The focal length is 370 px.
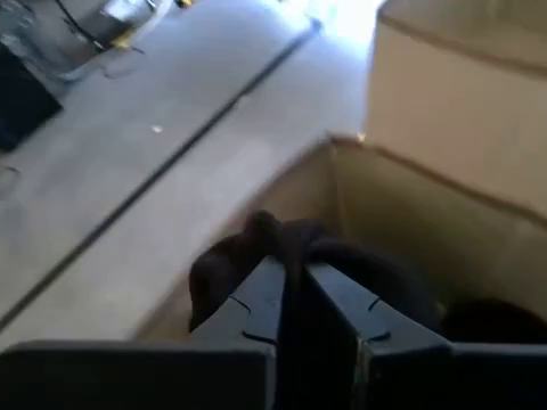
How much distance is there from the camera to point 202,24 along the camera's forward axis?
260.1 cm

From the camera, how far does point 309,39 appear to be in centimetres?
222.7

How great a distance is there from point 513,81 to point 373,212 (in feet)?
0.478

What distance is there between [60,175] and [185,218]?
0.931m

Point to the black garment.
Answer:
(263,232)

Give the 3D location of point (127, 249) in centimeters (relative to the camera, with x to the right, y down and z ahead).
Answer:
(-68.1, 20.9, 166.9)

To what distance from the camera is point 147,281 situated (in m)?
1.550

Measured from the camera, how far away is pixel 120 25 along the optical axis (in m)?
2.723

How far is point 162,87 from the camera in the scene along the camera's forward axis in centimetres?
229.8

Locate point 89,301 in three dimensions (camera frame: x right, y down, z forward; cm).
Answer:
(-80.8, 42.3, 156.0)

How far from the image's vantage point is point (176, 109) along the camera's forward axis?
2145 millimetres

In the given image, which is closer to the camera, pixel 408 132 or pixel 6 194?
pixel 408 132

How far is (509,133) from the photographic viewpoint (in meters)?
0.313

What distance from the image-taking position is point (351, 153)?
30.2 cm

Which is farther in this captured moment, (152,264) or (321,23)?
(321,23)

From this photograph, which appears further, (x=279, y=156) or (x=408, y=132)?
(x=279, y=156)

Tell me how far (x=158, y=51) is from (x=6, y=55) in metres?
0.926

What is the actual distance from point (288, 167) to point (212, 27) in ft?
8.539
